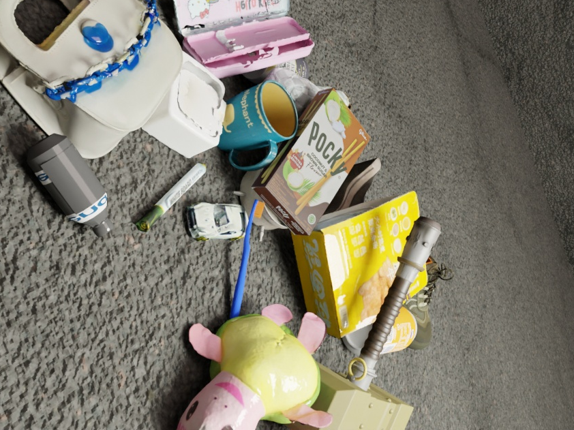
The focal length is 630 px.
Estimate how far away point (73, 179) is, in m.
0.60
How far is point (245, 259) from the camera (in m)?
0.80
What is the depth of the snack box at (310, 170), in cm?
87.5
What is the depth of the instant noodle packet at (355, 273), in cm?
94.6
